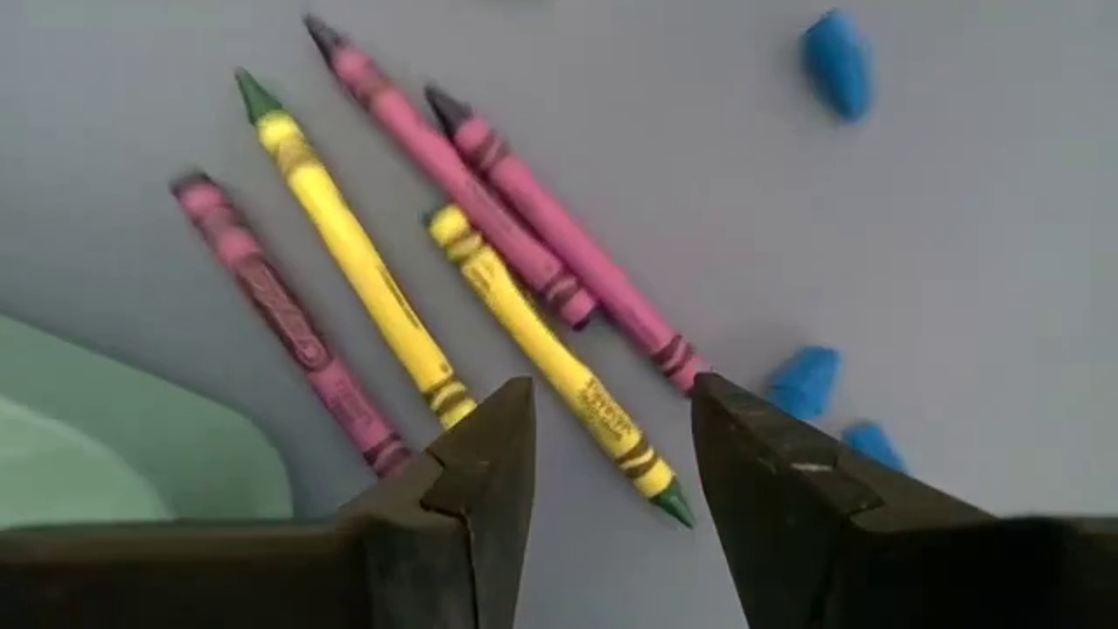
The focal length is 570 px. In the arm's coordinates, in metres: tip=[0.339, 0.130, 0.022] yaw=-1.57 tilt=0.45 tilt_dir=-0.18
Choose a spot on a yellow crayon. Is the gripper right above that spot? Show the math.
Yellow crayon: pixel (551, 364)
Where the gripper would land: (600, 402)
Error right in the image ≈ -0.011 m
Error up in the image ≈ 0.008 m
Image right, in the arm's axes = (cos(yaw), sin(yaw)) = (cos(-1.57), sin(-1.57)) = (0.001, -1.000)
Image up, in the arm's axes = (-sin(yaw), cos(yaw)) = (1.000, 0.001)
Move = error right * image right + error up * image up = -0.011 * (0.001, -1.000) + 0.008 * (1.000, 0.001) = (0.008, 0.011) m
Goal = tip + move = (0.339, 0.130) + (0.008, 0.011) = (0.347, 0.141) m
Length of the move = sqrt(0.008^2 + 0.011^2) = 0.014 m
Lined up (within 0.02 m)? 0.014 < 0.02, so yes
